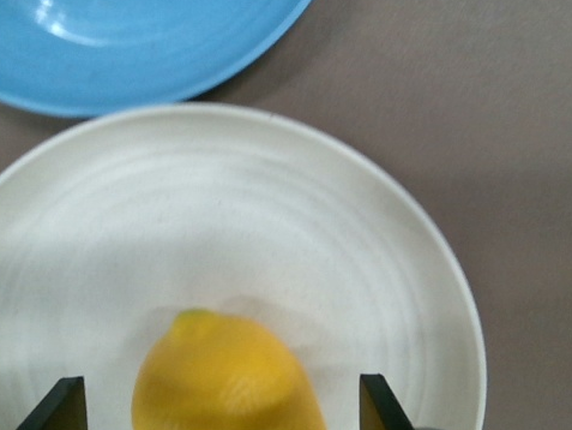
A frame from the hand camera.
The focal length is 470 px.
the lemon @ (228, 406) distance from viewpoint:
150 mm
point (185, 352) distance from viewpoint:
161 mm
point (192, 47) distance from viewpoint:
177 mm
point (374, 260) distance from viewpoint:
193 mm
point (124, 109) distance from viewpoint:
165 mm
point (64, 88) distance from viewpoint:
170 mm
